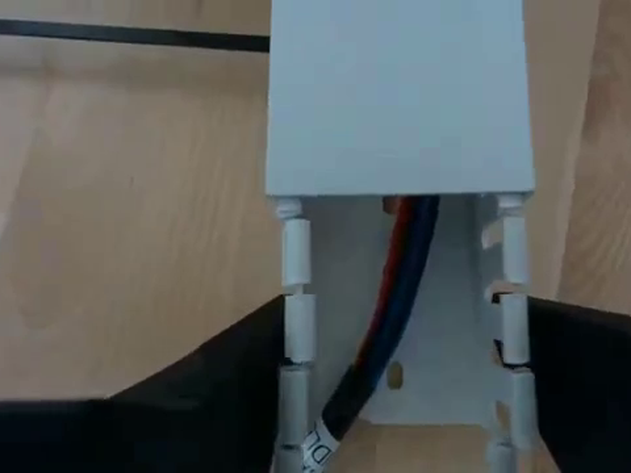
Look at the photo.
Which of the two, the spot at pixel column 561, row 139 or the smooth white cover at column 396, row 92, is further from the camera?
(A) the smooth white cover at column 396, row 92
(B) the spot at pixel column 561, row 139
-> B
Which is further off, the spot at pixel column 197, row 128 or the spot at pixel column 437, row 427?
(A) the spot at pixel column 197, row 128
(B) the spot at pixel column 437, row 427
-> A
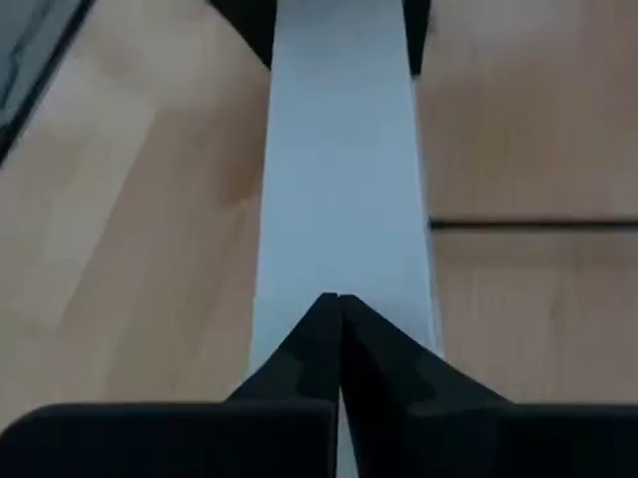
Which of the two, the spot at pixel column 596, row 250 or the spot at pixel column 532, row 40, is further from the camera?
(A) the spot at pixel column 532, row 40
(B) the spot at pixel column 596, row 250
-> A
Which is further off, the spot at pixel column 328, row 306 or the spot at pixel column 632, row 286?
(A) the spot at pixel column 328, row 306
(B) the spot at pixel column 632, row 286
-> B
